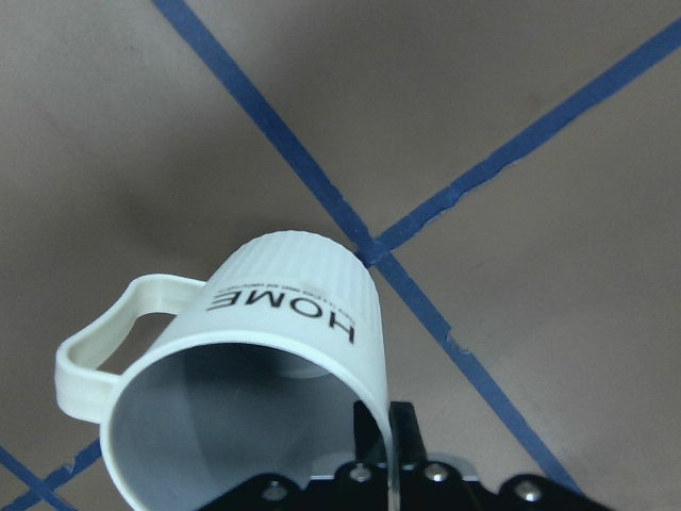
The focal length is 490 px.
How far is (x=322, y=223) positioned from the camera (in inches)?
8.75

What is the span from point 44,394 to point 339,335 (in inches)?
7.95

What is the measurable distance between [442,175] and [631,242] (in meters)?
0.09

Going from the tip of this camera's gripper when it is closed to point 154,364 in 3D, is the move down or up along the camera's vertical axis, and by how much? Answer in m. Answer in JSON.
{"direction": "up", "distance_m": 0.023}

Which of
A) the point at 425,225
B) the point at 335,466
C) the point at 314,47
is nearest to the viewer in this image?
the point at 335,466

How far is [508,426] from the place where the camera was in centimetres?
25.5

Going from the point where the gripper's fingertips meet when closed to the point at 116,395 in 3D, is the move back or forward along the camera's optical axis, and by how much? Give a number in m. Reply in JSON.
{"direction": "back", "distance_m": 0.023}

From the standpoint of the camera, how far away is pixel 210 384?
0.20 metres

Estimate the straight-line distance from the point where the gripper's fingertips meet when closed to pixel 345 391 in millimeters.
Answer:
50

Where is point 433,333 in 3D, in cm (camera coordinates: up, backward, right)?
(-3.7, -23.9, 4.4)

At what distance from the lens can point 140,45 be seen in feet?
0.66

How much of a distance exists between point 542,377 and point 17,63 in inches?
10.87

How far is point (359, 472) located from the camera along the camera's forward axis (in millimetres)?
113

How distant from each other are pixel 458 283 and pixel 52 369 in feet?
0.69

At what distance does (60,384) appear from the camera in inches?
5.94

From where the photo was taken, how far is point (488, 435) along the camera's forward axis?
10.15 inches

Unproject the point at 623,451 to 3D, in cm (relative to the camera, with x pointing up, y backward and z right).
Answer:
(-10.2, -25.8, 14.6)

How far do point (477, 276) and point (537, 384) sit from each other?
0.07 m

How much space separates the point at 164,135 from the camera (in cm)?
21.2

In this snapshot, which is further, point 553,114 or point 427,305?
point 427,305

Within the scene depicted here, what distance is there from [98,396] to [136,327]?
0.332 feet

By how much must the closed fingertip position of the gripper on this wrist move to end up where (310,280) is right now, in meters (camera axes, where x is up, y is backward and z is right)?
(0.050, -0.008, -0.024)

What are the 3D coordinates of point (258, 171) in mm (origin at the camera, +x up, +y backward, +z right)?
(37, -216, -37)

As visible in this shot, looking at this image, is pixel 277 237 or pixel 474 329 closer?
pixel 277 237

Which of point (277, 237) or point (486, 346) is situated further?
point (486, 346)

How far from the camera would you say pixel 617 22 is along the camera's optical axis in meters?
0.19

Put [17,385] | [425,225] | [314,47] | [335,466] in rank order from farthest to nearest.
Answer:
[17,385]
[425,225]
[314,47]
[335,466]
